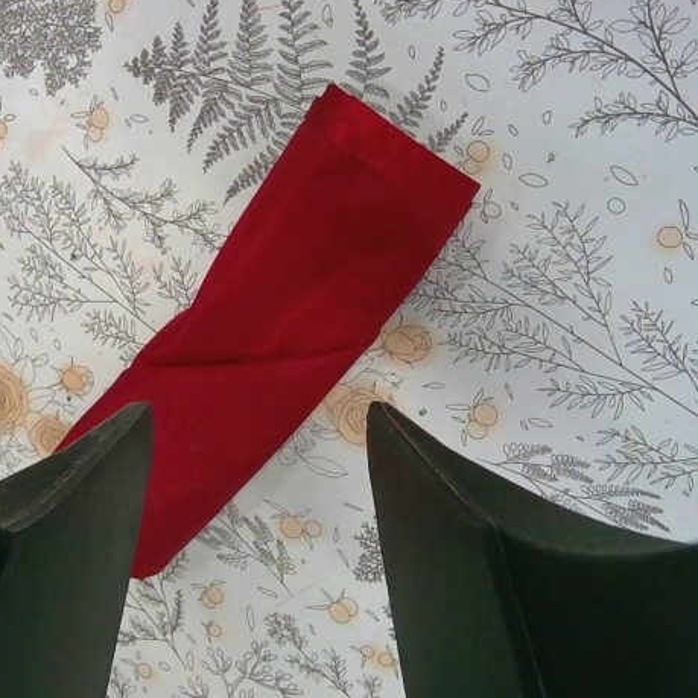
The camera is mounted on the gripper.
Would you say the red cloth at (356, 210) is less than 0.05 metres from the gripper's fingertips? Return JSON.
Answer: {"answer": false}
